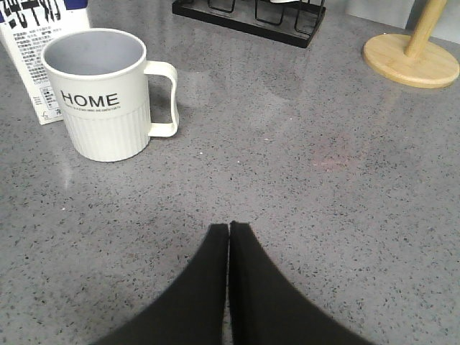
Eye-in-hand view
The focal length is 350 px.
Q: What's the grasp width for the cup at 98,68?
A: about 10.3 cm
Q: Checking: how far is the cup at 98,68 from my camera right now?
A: about 34.3 cm
